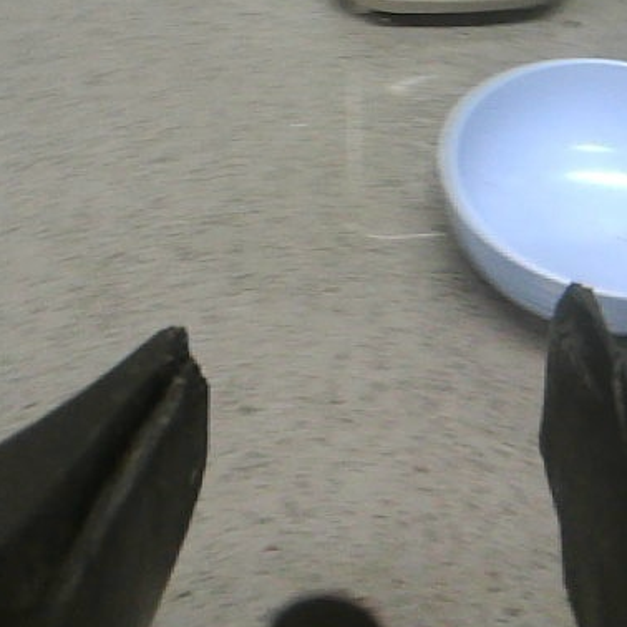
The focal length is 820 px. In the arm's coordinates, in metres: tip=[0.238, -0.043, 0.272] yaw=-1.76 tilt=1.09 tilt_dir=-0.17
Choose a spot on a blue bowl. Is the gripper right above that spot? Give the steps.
Blue bowl: pixel (617, 178)
Spot straight below the gripper: below the picture
Error right in the picture ~ 0.101 m
Error up in the picture ~ 0.205 m
Picture right, in the arm's axes = (cos(yaw), sin(yaw)) = (cos(-1.76), sin(-1.76)) = (-0.188, -0.982)
Picture up, in the arm's axes = (-sin(yaw), cos(yaw)) = (0.982, -0.188)
Move = error right * picture right + error up * picture up = 0.101 * (-0.188, -0.982) + 0.205 * (0.982, -0.188) = (0.182, -0.138) m
Target = tip + move = (0.238, -0.043) + (0.182, -0.138) = (0.420, -0.181) m
Length of the move = sqrt(0.182**2 + (-0.138)**2) = 0.228 m
Lined up (within 0.02 m)? 0.228 >= 0.02, so no
